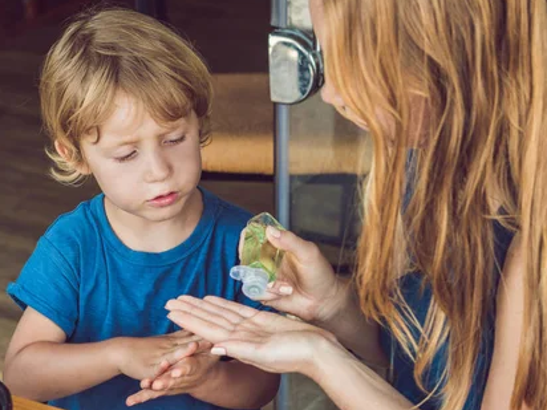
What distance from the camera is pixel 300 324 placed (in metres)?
1.19

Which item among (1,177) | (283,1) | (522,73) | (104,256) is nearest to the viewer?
(522,73)

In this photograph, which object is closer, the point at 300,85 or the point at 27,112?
the point at 300,85

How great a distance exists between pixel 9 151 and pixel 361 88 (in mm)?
2704

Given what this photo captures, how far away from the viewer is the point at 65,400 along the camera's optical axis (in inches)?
58.0

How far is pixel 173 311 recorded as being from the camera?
1164 millimetres

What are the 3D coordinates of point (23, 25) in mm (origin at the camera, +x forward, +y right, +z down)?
(4638, -1105, -792)

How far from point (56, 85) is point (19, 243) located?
1.68m

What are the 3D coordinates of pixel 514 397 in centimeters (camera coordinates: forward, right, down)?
(105, 24, 19)

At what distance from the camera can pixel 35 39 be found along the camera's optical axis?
4.53 m

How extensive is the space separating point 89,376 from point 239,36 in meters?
3.46

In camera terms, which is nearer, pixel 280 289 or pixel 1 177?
pixel 280 289

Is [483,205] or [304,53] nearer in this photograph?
[483,205]

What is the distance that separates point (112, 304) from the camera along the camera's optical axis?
4.74 ft

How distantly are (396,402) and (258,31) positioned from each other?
3734 mm

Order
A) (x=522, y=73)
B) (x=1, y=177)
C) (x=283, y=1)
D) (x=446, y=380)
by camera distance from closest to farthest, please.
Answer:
(x=522, y=73) → (x=446, y=380) → (x=283, y=1) → (x=1, y=177)

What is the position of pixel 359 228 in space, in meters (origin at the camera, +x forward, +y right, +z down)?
(2.08, 0.17, 0.05)

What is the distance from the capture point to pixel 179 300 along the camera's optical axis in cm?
118

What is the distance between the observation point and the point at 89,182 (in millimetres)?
3464

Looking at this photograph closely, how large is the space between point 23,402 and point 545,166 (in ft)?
1.91

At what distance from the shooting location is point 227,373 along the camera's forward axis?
1374mm

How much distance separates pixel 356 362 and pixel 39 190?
2305 millimetres

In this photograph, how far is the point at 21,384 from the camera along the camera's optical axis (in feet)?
4.44
